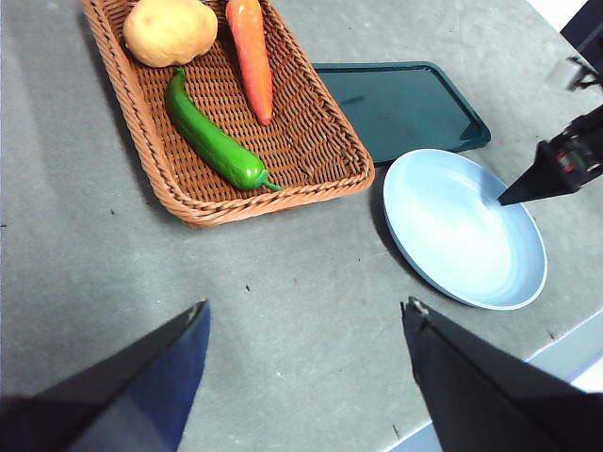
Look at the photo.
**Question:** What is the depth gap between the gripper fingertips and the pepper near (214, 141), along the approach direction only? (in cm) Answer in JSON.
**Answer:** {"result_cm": 24.9}

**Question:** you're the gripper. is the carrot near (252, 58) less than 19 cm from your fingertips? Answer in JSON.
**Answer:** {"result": false}

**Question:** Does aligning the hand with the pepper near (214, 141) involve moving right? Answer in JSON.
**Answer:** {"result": false}

